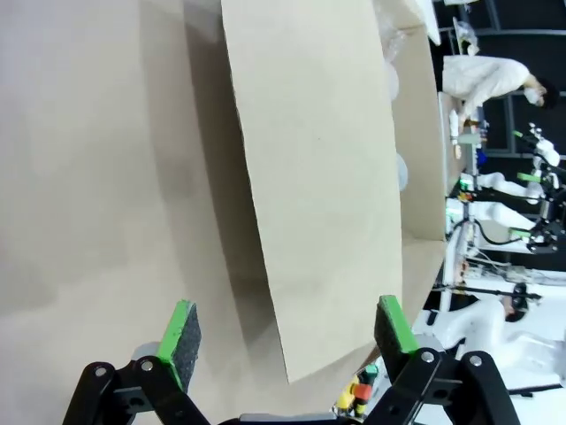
Q: Ranking the point at column 500, row 55 and the point at column 353, row 181 by distance from the camera, which comes out farther?
A: The point at column 500, row 55
Q: Verify: the point at column 455, row 187 has smaller depth from the camera than the point at column 105, row 81. (yes/no)
A: No
Q: Judging by depth only, is the point at column 383, row 257 nearer to the viewer than the point at column 97, row 173? (yes/no)
A: No
Q: So how far away from us is the point at column 194, row 24 in this picture?
A: 20.1cm
Q: Checking: how far is the point at column 455, row 187 from the point at column 383, row 257?
A: 213.2cm
Q: If I drew a straight line from the point at column 500, row 55 to the point at column 97, row 173, how long would it be?
A: 444.6cm
